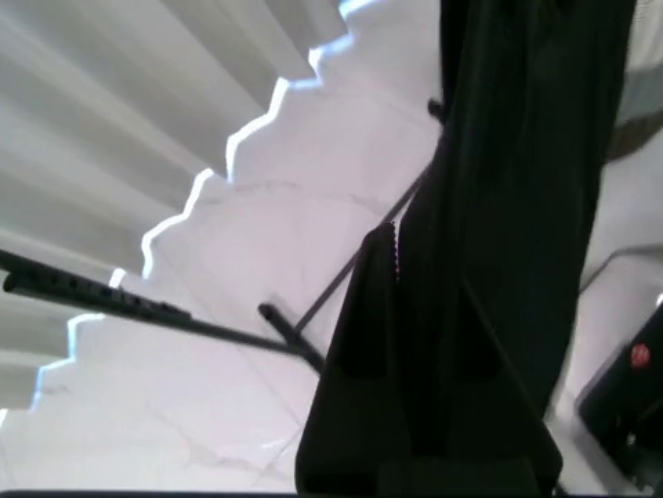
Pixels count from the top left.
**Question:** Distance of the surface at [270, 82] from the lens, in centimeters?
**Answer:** approximately 144.6 cm

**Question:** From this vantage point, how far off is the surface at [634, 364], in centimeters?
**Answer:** approximately 65.0 cm

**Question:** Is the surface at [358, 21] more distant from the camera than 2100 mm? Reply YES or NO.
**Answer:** NO

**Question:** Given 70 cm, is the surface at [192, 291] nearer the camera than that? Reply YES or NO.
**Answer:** NO

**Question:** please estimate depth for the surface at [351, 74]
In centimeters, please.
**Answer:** approximately 140.9 cm

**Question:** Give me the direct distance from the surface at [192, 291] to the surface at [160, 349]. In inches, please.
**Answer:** approximately 7.4 in

